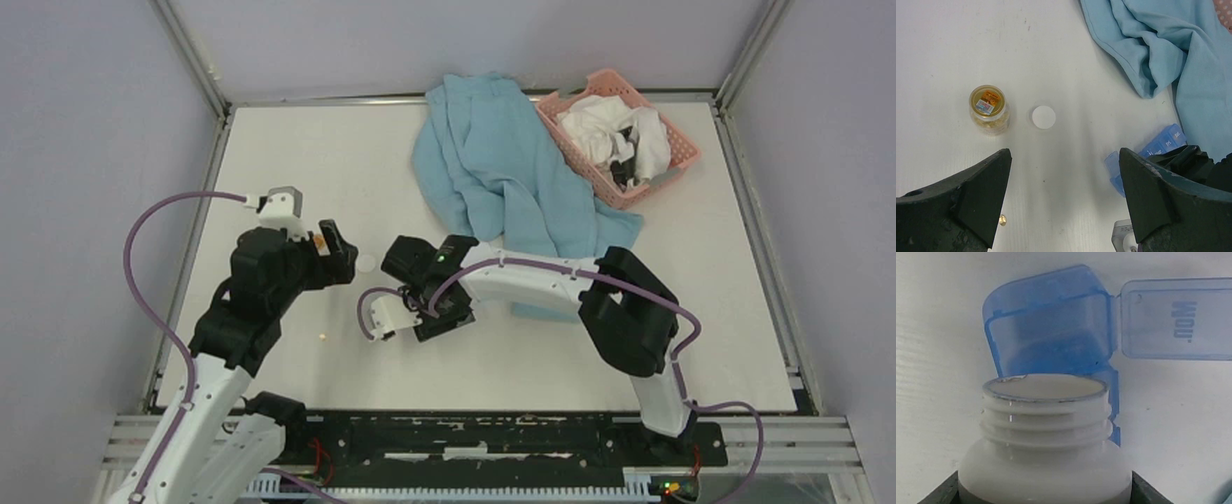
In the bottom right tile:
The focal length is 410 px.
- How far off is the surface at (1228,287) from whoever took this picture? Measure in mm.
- 117 mm.
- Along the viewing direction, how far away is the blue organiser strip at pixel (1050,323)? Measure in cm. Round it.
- 13 cm.
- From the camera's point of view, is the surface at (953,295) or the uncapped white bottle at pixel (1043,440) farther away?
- The surface at (953,295).
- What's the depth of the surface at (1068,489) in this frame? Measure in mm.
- 95 mm.
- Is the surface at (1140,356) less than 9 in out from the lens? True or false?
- True.
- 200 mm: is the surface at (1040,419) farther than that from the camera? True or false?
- False.
